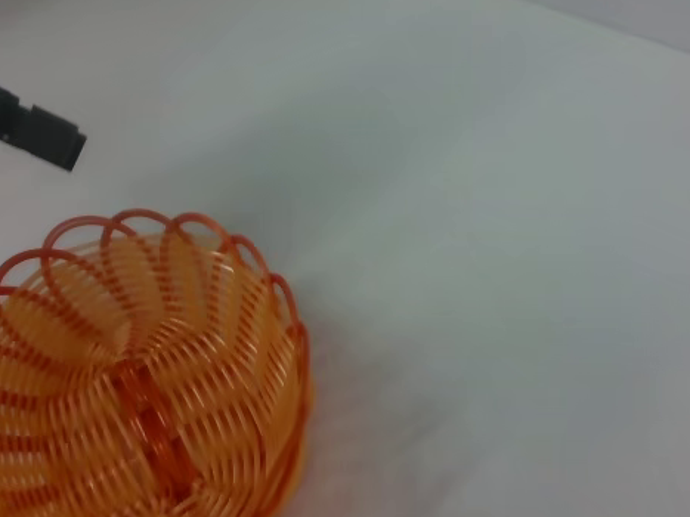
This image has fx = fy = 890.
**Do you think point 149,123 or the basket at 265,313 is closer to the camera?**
basket at 265,313

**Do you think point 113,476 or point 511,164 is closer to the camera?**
point 113,476

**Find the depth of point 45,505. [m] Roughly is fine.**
0.31

